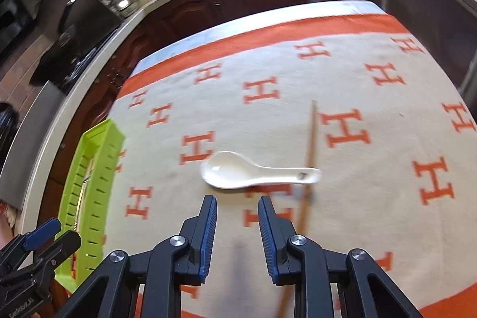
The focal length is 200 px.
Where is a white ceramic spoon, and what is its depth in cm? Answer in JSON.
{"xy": [226, 170], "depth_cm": 20.5}
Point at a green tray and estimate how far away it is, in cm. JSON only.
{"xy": [107, 137], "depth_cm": 28.9}
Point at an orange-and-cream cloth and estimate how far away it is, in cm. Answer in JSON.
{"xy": [404, 189], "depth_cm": 13.7}
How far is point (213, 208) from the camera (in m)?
0.11
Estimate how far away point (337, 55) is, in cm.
24.2
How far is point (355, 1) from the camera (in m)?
0.32
